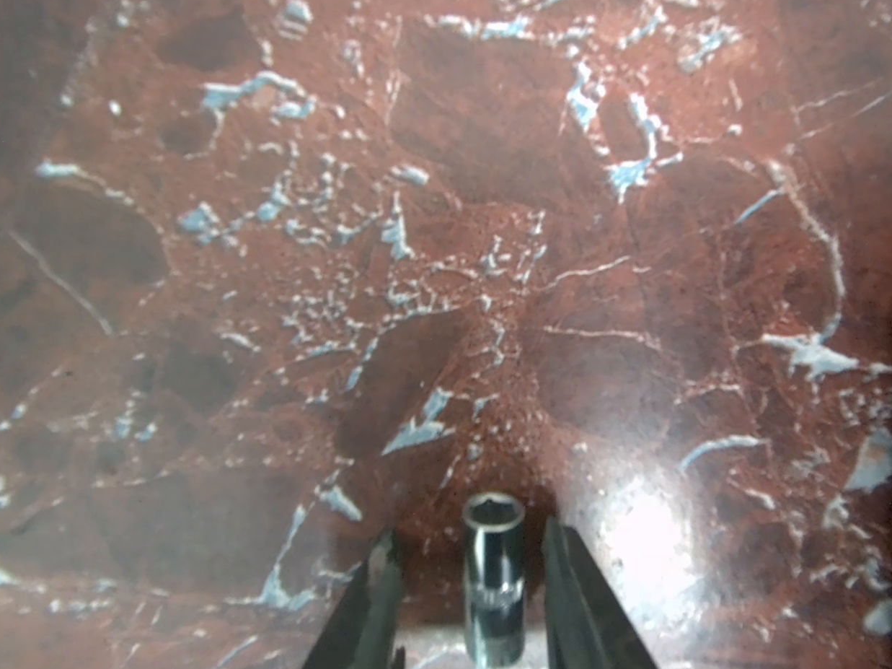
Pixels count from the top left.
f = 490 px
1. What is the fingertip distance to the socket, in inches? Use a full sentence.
Measured at the fingertips, my distance to the socket is 0.3 inches.
